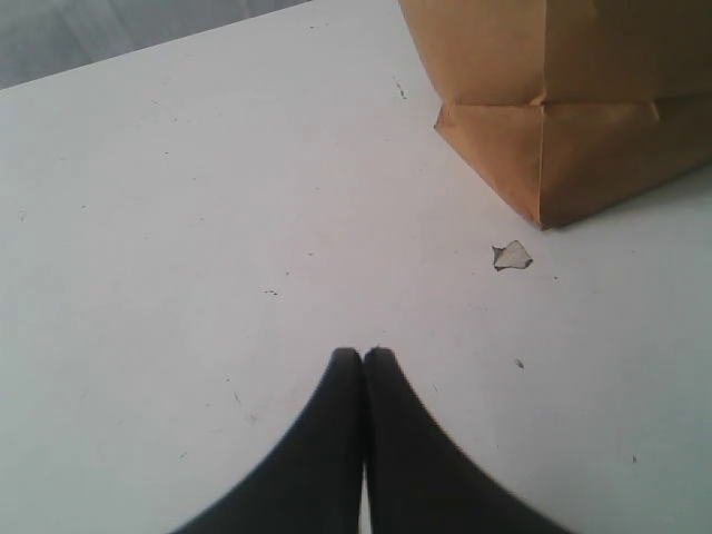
[INFO] farther of the point at [534, 305] and the point at [451, 179]: The point at [451, 179].
[INFO] the point at [686, 363] or the point at [429, 258] farther away: The point at [429, 258].
[INFO] measured depth of the point at [355, 62]: 51 centimeters.
